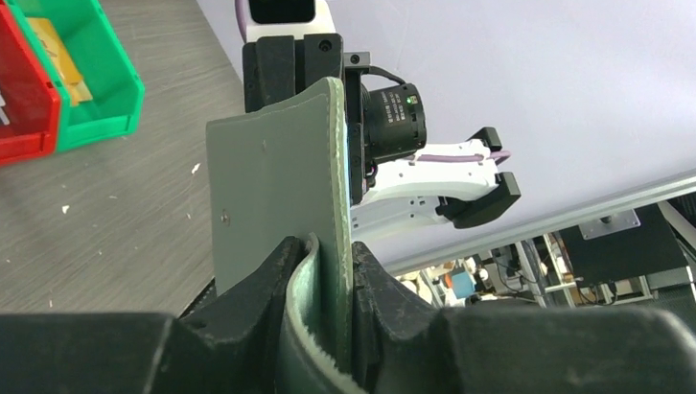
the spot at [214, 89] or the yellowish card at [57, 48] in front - the yellowish card at [57, 48]
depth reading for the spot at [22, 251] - 16 inches
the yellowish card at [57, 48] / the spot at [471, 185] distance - 21 inches
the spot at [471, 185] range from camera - 18 inches
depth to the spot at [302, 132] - 5 inches
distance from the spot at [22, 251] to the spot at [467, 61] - 30 inches
